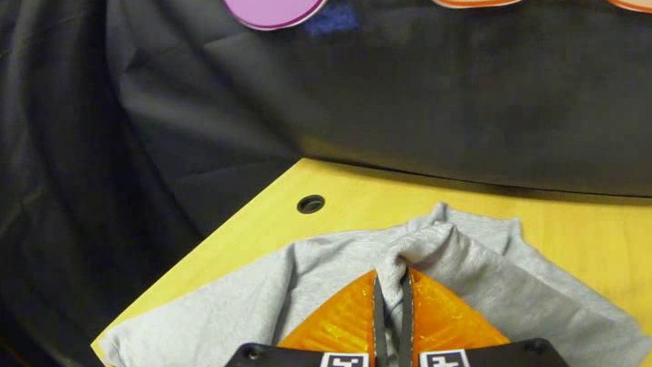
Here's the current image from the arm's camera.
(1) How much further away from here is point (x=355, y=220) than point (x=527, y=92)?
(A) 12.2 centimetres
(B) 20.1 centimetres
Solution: B
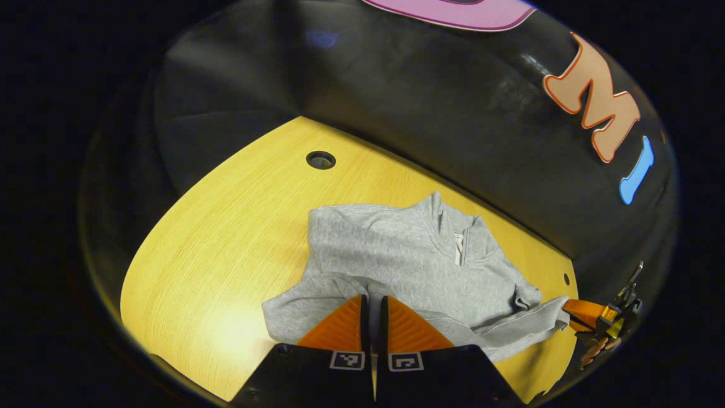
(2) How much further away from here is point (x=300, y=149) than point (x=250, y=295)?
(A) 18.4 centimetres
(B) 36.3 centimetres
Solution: A
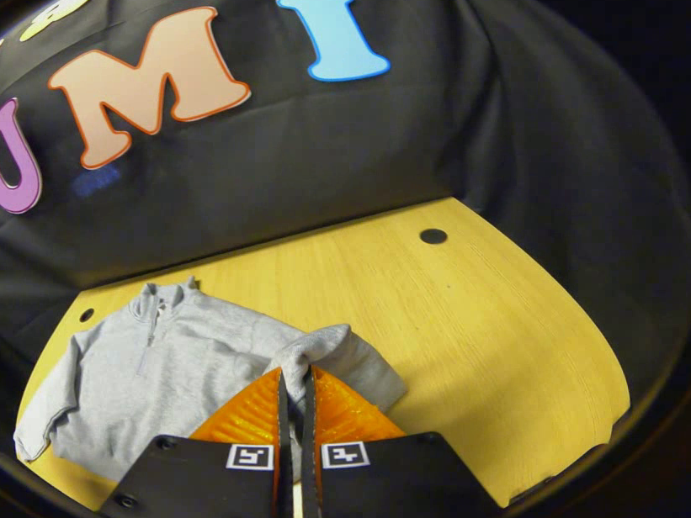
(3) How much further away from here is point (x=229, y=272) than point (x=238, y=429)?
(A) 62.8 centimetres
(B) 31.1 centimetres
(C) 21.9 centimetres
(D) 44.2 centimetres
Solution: D
